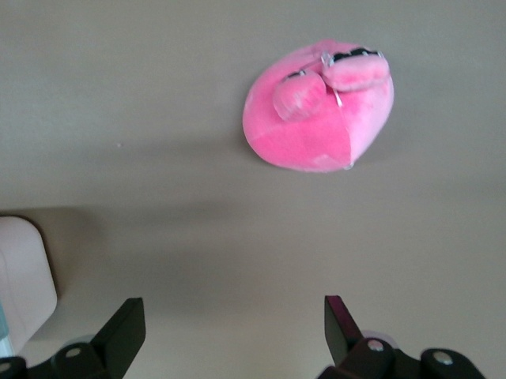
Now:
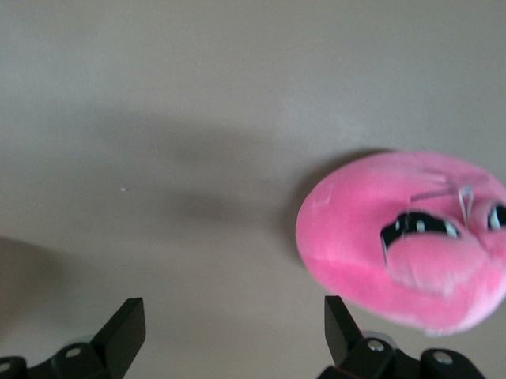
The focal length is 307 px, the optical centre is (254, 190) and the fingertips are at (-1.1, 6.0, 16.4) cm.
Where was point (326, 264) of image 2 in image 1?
[261, 139]
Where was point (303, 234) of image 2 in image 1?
[245, 127]
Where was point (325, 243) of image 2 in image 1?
[255, 125]
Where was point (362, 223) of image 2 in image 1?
[269, 98]
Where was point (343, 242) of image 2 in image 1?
[263, 117]
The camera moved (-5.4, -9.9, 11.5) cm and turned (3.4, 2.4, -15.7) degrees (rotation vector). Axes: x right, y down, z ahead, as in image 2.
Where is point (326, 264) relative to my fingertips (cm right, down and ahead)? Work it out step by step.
Same point in image 1: (261, 139)
Lens distortion: small
Without the rotation = (261, 139) rotated by (-3.4, -2.4, 15.7) degrees = (259, 159)
Shift in y = 159 - 264 = -105 px
Pixels from centre = 159 - 190 = -31 px
Depth = (focal length * move down - pixels from centre * move ahead) / shift = (307 * (-9.9) - (-31) * 11.5) / (-105) = (-3039.3 - (-356.5)) / (-105) = -2682.8 / (-105) = 25.6 cm
Right of the camera = (x - centre x) * depth / focal length = (326 - 254) * 25.6 / 307 = 6.0 cm
Down from the camera = (y - centre y) * depth / focal length = (264 - 190) * 25.6 / 307 = 6.2 cm
From the fingertips = (right, down, depth) - fingertips = (6.0, 6.2, 25.6) - (-1.1, 6.0, 16.4) = (7.1, 0.2, 9.2) cm
Is that point where the fingertips would close? no
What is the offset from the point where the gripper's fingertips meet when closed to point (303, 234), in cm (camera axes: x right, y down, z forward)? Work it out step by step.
Same point in image 1: (245, 127)
Lens distortion: small
Without the rotation = (245, 127) rotated by (-3.4, -2.4, 15.7) degrees = (247, 144)
Shift in y = 144 - 234 = -90 px
Pixels from centre = 144 - 190 = -46 px
Depth = (focal length * move down - pixels from centre * move ahead) / shift = (307 * (-9.9) - (-46) * 11.5) / (-90) = (-3039.3 - (-529)) / (-90) = -2510.3 / (-90) = 27.9 cm
Right of the camera = (x - centre x) * depth / focal length = (303 - 254) * 27.9 / 307 = 4.5 cm
Down from the camera = (y - centre y) * depth / focal length = (234 - 190) * 27.9 / 307 = 4.0 cm
From the fingertips = (right, down, depth) - fingertips = (4.5, 4.0, 27.9) - (-1.1, 6.0, 16.4) = (5.6, -2.0, 11.5) cm
Is that point where the fingertips would close? no
